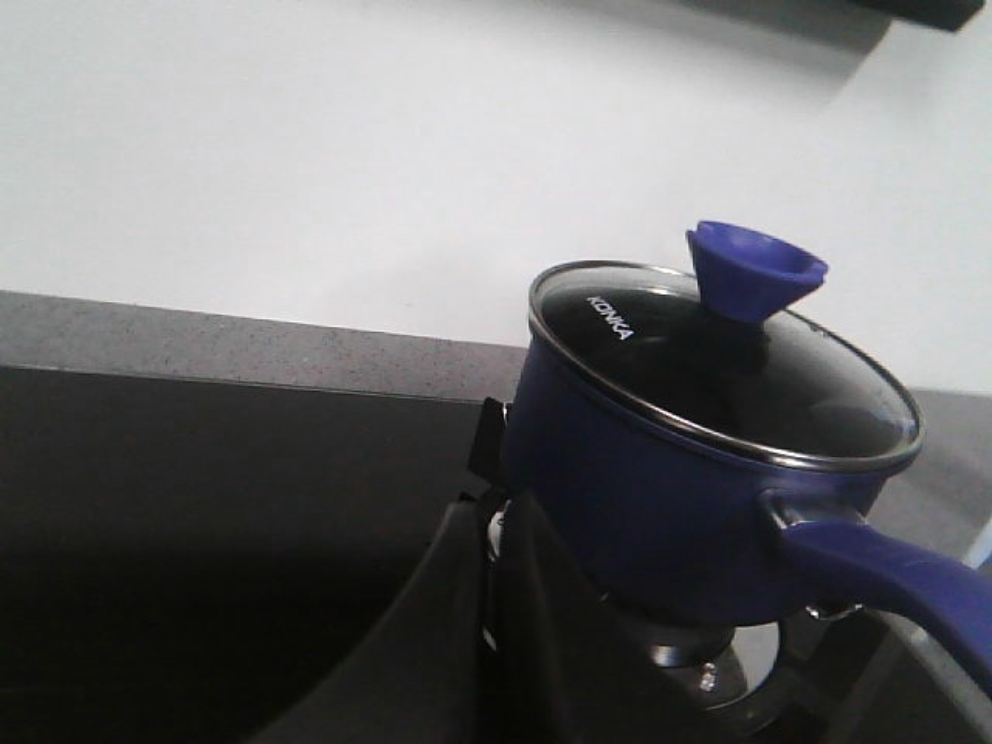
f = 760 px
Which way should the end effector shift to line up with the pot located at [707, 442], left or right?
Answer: Right.
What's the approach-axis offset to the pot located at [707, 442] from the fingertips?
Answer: ~132mm.
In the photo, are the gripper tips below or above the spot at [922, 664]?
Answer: Above.
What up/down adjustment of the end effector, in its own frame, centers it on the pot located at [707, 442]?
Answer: Down 51mm.
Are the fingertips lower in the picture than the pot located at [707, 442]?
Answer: Yes.
